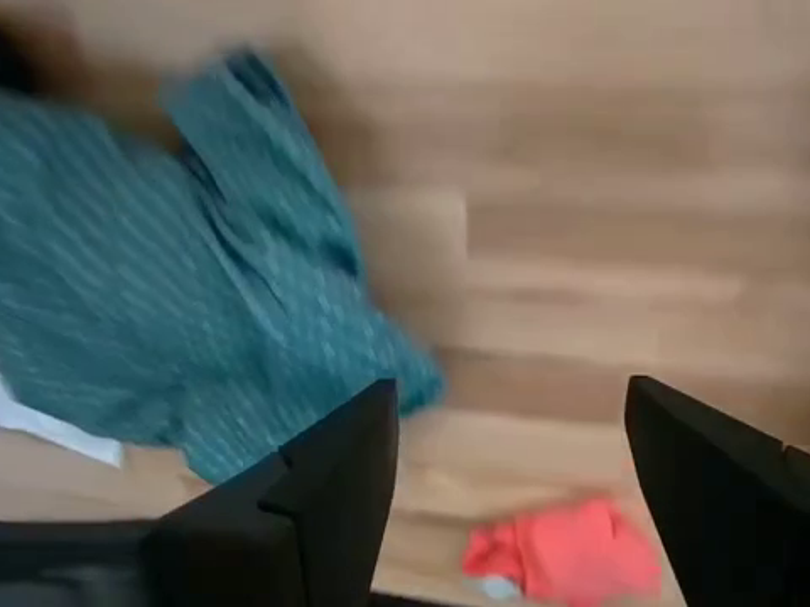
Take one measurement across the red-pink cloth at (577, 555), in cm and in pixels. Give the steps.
Physical size ≈ 12.6 cm
Edge pixels: (471, 576), (649, 541)
Size in pixels = √((649 − 471)² + (576 − 541)²) = 181 px
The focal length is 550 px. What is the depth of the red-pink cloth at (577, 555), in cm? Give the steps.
Depth = focal length × physical size ÷ size in pixels = 550 × 12.6 ÷ 181 = 38.3 cm
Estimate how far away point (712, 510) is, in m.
0.07
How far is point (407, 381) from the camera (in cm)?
25.3
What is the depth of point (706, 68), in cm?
22.2
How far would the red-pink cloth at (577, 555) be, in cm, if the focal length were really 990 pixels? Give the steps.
Depth = focal length × physical size ÷ size in pixels = 990 × 12.6 ÷ 181 = 68.9 cm
